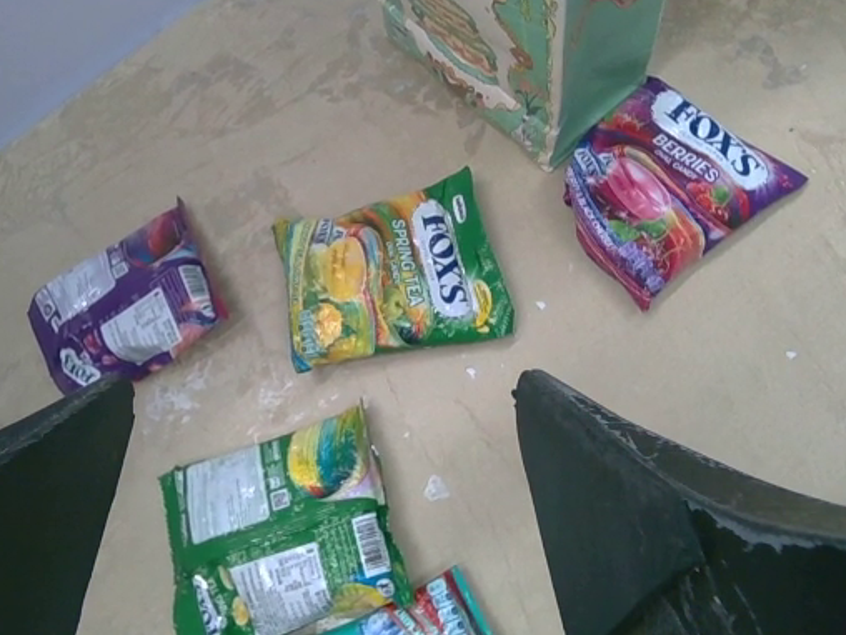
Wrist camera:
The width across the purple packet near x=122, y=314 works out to 15 centimetres.
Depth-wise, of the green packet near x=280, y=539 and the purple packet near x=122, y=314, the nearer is the green packet.
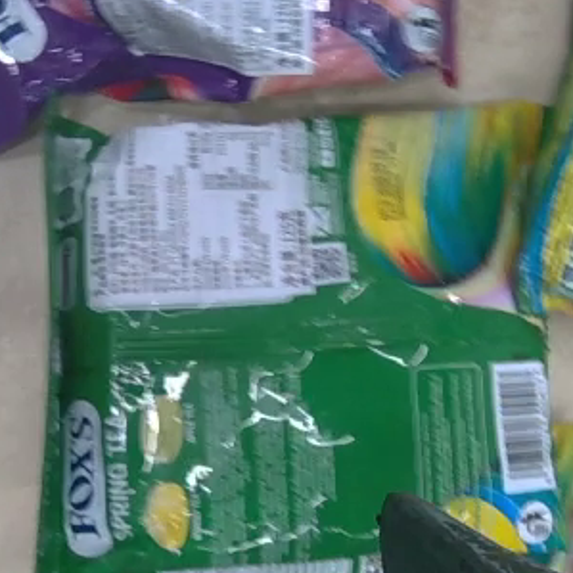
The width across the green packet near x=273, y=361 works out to 14 centimetres.
